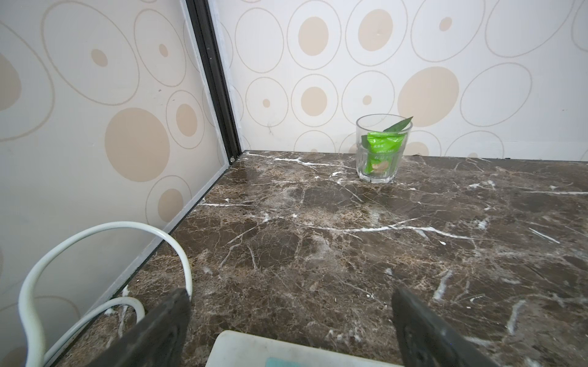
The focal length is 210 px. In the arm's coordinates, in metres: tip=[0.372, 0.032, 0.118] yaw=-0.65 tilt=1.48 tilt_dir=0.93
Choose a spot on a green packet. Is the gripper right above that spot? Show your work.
Green packet: at (385, 149)
Spot straight below the gripper: below the picture
Offset right in the picture: about 0.143 m
Offset up in the picture: about 0.245 m
Picture right, in the arm's axes = (cos(yaw), sin(yaw)) = (cos(-0.65), sin(-0.65)) = (0.796, -0.605)
Picture up, in the arm's axes = (-sin(yaw), cos(yaw)) = (0.605, 0.796)
Move = offset right * picture right + offset up * picture up = 0.143 * (0.796, -0.605) + 0.245 * (0.605, 0.796) = (0.262, 0.109) m
New position = tip + move = (0.372, 0.032) + (0.262, 0.109) = (0.634, 0.141) m
Length of the move = sqrt(0.262^2 + 0.109^2) = 0.284 m
Lined up (within 0.02 m)? 0.284 >= 0.02, so no
